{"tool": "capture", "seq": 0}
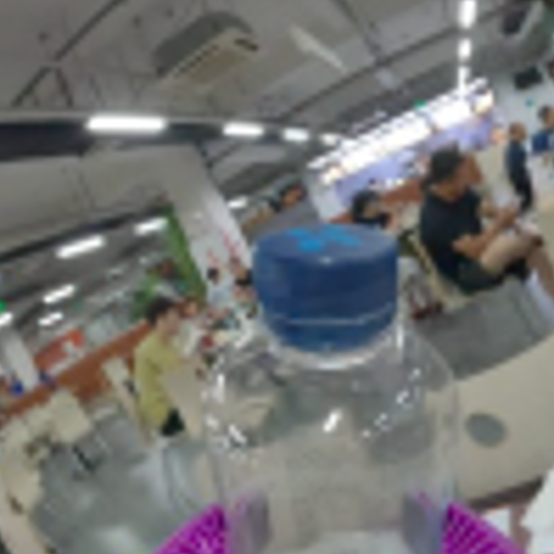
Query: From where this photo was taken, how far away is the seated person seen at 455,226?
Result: 7.5 feet
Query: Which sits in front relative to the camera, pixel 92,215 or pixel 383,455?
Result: pixel 383,455
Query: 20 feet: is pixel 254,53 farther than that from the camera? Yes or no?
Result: no
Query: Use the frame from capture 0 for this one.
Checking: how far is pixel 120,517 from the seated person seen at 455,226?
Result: 10.2 feet
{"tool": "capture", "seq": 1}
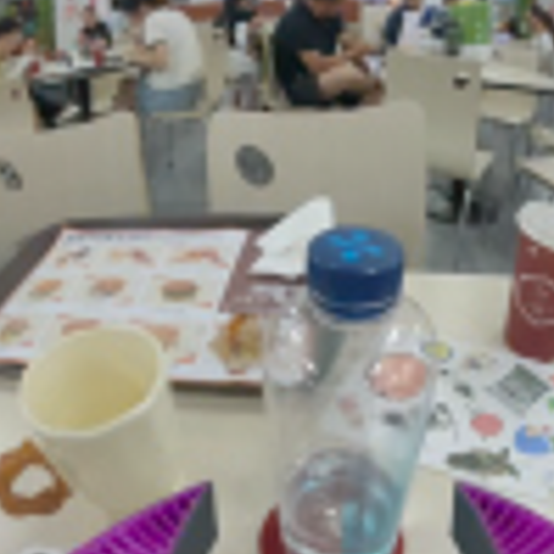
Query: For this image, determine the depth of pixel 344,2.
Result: 6.7 feet
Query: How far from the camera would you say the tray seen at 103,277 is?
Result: 1.7 feet
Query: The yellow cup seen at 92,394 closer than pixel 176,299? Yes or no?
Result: yes
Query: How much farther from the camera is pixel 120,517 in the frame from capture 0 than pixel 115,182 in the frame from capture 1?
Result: 8.2 feet
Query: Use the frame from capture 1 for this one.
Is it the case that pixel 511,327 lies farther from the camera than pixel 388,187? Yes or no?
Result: no
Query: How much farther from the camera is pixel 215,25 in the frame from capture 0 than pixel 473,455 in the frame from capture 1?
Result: 10.7 feet
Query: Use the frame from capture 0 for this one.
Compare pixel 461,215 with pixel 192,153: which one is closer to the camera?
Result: pixel 461,215
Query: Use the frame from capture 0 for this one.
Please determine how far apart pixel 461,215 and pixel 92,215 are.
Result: 20.4 feet
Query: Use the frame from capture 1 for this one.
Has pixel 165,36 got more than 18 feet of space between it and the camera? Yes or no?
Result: no
